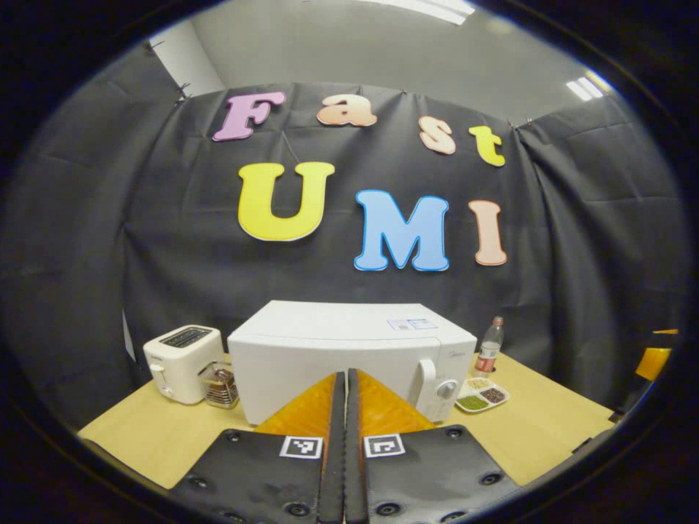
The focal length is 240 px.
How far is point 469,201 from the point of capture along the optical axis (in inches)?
34.68

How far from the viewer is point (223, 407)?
402mm

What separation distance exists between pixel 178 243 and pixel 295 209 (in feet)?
1.531

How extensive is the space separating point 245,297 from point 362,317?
0.457 meters

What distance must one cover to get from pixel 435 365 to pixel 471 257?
0.660 meters

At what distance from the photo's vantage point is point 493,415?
37.8cm

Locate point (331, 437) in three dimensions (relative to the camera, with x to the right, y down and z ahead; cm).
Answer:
(-0.6, 8.1, 6.9)

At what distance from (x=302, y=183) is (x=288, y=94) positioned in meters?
0.607

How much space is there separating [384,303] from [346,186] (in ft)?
1.640

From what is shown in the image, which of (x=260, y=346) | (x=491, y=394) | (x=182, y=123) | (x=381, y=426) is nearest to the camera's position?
(x=381, y=426)

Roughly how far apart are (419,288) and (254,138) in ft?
3.115

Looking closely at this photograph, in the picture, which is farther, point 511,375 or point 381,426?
point 511,375

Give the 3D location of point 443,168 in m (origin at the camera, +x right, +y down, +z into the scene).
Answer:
(0.405, -0.458, 0.872)

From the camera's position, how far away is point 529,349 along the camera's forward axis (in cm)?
85.2

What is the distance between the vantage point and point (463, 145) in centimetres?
89.9

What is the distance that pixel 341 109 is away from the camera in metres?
0.839

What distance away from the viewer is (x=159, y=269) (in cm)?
66.8

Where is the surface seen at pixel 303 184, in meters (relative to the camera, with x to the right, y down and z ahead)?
(-0.162, -0.319, 0.788)

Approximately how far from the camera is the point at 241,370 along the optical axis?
0.327m

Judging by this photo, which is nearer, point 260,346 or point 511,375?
point 260,346

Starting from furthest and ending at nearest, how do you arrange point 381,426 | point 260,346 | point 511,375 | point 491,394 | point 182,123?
point 182,123 → point 511,375 → point 491,394 → point 260,346 → point 381,426

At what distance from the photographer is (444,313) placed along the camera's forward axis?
835mm

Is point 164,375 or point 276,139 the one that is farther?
point 276,139
